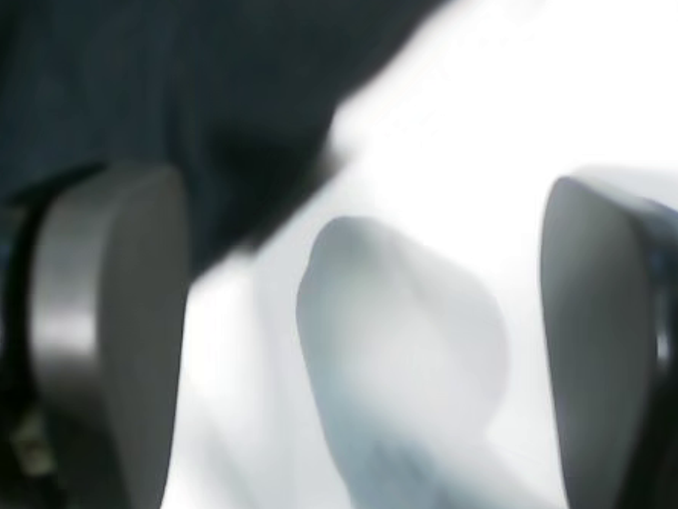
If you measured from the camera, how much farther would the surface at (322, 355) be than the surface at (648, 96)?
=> That's about 3.3 cm.
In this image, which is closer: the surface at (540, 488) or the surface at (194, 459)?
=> The surface at (540, 488) sits closer.
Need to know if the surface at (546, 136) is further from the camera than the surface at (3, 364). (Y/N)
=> Y
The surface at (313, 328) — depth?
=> About 14.5 cm.
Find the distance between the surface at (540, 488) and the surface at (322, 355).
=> 4.3 cm
